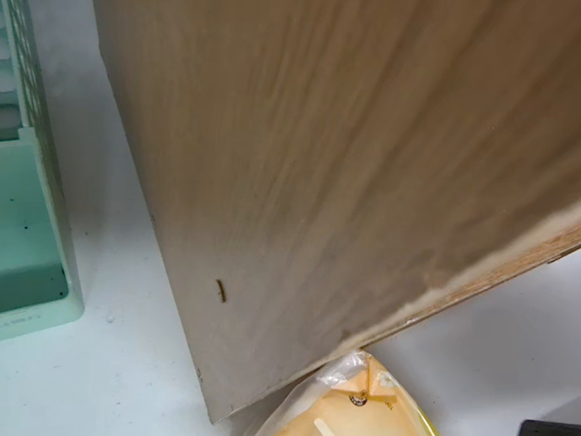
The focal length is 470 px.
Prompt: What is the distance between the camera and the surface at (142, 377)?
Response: about 312 millimeters

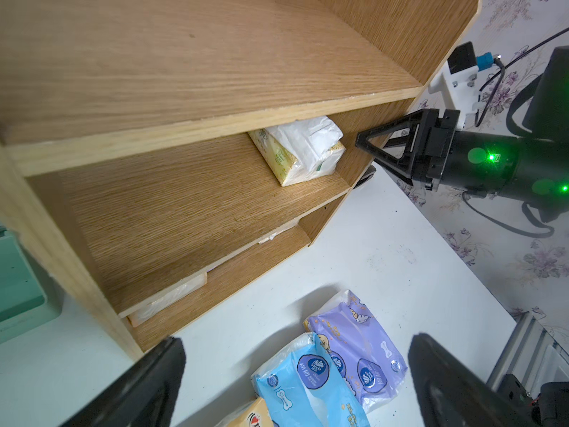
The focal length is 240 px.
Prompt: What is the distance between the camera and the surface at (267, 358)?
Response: about 356 millimeters

